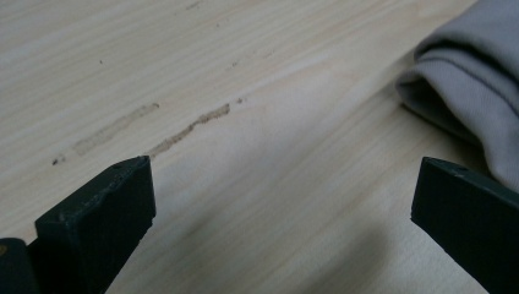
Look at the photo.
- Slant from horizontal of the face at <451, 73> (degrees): 6
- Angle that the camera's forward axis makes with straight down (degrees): 24
